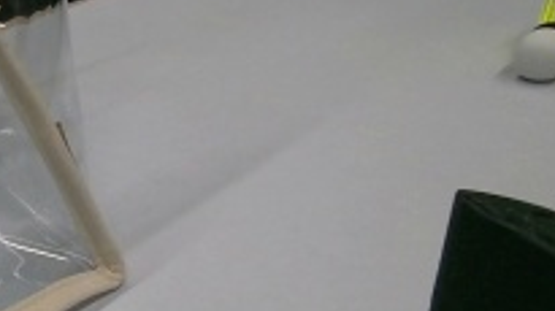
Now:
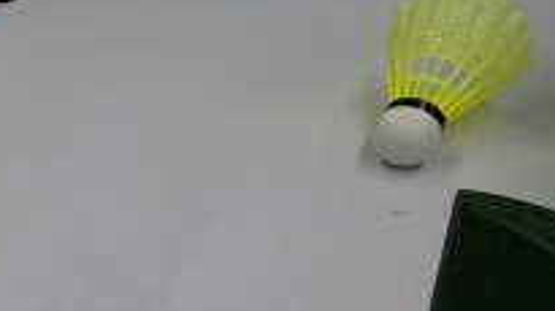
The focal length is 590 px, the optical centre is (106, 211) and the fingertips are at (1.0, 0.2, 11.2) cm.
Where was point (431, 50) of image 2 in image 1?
out of view
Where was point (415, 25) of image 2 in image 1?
out of view
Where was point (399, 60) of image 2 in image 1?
out of view
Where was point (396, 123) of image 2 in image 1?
[536, 40]
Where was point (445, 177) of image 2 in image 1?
out of view
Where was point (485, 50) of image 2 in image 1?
out of view
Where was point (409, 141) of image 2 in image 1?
[545, 57]
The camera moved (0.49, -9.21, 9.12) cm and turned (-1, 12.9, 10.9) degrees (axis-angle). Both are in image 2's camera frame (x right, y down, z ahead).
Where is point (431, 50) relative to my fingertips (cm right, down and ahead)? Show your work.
Same point in image 1: out of view, so can't triangulate
Estimated depth ≈ 26.6 cm
Right of the camera ≈ 14.8 cm
Down from the camera ≈ -7.4 cm
Offset = (right, down, depth) - fingertips = (14.8, -7.4, 26.6) - (1.0, 0.2, 11.2) = (13.8, -7.6, 15.4) cm
Is that point where the fingertips would close? no
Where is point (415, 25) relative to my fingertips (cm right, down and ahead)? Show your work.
Same point in image 1: out of view, so can't triangulate
Estimated depth ≈ 27.6 cm
Right of the camera ≈ 14.6 cm
Down from the camera ≈ -8.8 cm
Offset = (right, down, depth) - fingertips = (14.6, -8.8, 27.6) - (1.0, 0.2, 11.2) = (13.6, -9.0, 16.4) cm
Is that point where the fingertips would close? no
